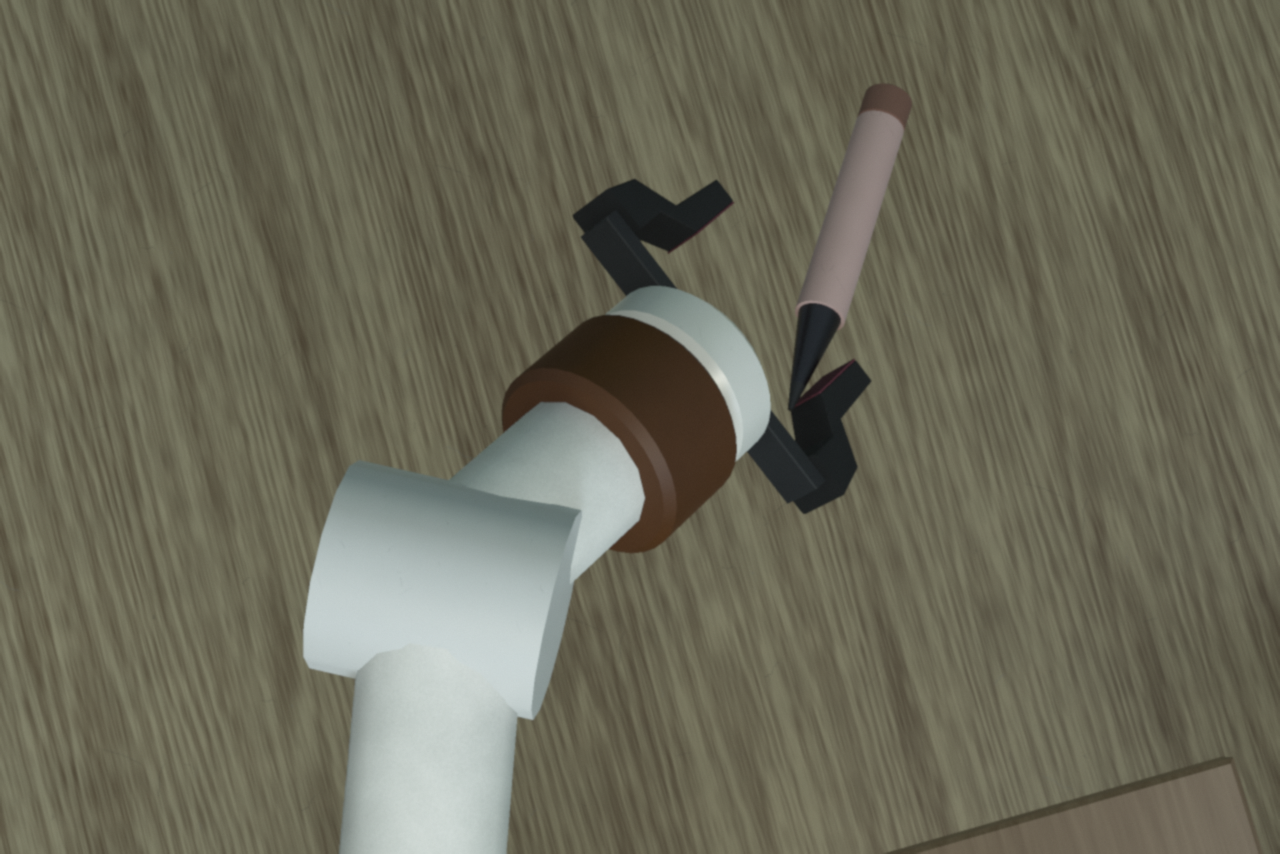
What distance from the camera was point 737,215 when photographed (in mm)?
1782

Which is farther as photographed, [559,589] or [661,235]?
[661,235]

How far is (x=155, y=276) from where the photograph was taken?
70.77 inches

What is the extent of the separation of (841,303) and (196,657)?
0.931 m

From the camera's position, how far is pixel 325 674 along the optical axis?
69.30 inches

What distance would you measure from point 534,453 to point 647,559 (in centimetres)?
93.0

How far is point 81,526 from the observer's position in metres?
1.780

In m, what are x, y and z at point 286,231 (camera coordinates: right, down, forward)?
(-0.241, -0.134, 1.797)

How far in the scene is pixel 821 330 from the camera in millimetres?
929

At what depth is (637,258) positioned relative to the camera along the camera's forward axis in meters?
0.893

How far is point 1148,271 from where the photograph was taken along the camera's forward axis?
1.763 meters

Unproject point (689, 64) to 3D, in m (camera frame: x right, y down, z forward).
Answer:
(0.034, -0.248, 1.796)

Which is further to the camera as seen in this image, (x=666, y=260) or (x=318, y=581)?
(x=666, y=260)

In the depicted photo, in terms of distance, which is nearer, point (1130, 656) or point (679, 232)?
point (679, 232)

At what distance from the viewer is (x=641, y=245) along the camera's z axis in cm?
89.5

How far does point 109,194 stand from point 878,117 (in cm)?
94.7

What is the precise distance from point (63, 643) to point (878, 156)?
967 mm
